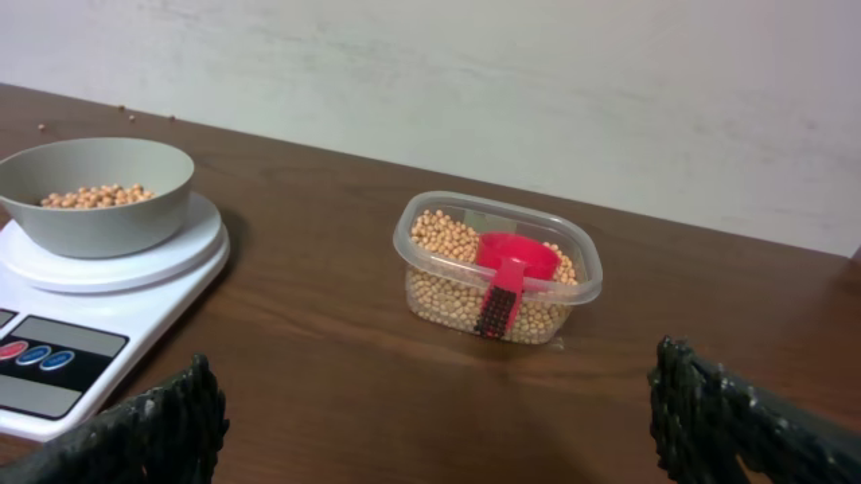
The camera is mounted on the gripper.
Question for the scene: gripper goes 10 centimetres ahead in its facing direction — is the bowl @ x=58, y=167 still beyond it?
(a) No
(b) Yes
b
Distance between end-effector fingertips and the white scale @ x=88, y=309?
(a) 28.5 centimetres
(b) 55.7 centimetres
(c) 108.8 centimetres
a
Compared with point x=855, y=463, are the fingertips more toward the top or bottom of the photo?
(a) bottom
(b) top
b
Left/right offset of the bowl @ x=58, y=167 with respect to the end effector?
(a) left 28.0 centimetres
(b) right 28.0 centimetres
a
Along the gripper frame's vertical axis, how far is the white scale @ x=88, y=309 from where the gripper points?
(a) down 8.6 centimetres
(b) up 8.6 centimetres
a
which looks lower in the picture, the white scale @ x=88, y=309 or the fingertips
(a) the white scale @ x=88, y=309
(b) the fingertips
b
